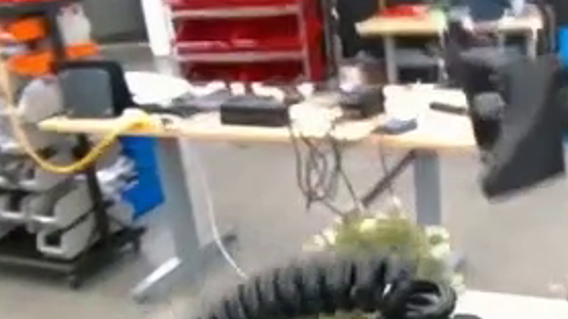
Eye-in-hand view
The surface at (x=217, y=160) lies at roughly 15.0 ft from the camera.
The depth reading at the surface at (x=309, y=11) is 16.6 ft.
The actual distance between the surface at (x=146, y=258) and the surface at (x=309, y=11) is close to 8.2 ft.
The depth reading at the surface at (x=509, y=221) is 10.3 ft.
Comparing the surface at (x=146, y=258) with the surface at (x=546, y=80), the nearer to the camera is the surface at (x=546, y=80).
